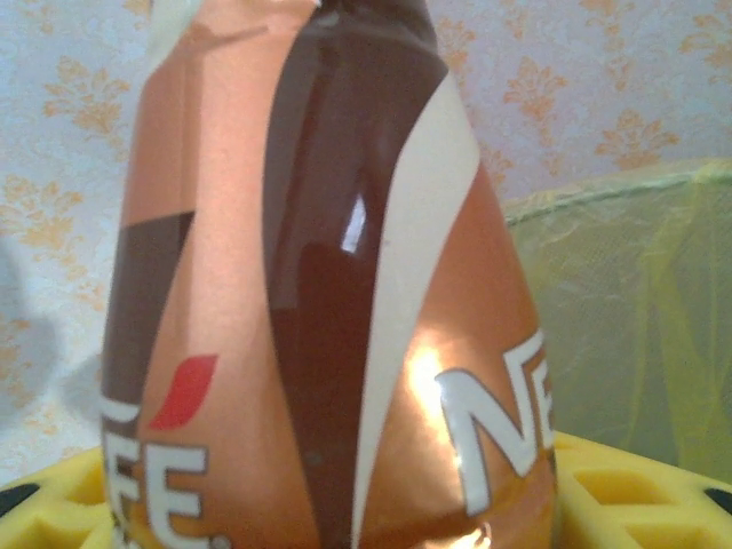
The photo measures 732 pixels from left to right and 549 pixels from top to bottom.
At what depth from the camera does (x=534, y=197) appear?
1.001 feet

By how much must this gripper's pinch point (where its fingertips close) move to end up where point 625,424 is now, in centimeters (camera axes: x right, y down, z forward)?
(19.2, 8.2, 24.2)

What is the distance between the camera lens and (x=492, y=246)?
0.206 feet

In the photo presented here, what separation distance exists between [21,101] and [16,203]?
2.70 inches

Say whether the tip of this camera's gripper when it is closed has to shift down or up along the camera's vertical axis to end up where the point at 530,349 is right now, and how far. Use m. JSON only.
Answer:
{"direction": "up", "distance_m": 0.024}

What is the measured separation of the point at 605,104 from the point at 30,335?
0.460 metres

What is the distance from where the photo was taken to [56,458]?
0.326 meters

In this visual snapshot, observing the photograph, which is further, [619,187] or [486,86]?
[486,86]

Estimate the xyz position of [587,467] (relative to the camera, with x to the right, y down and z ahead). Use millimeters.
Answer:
(33, 30, 68)

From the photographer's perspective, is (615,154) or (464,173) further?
(615,154)

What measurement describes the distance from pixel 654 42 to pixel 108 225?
412 mm

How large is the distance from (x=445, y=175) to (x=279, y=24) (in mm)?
29

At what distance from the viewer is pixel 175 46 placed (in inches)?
2.37

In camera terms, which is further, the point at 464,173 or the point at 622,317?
the point at 622,317

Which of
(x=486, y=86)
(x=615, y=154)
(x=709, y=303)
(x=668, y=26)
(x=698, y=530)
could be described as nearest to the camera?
(x=698, y=530)

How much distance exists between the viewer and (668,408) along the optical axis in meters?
0.308

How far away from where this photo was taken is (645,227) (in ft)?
0.899

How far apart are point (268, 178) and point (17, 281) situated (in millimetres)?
342

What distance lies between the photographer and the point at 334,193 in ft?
0.180

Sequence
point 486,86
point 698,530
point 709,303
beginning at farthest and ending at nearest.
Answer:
point 486,86, point 709,303, point 698,530

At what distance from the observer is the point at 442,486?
51 mm

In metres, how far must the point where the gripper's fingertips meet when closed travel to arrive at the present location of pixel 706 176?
0.257

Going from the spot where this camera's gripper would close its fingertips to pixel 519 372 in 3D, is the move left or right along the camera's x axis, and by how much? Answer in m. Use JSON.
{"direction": "right", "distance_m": 0.019}

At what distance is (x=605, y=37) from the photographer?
0.323 m

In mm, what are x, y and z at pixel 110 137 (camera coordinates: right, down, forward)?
(-194, -99, 331)

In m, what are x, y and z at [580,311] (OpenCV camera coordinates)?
(0.147, 0.029, 0.312)

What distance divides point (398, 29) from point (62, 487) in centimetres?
8.2
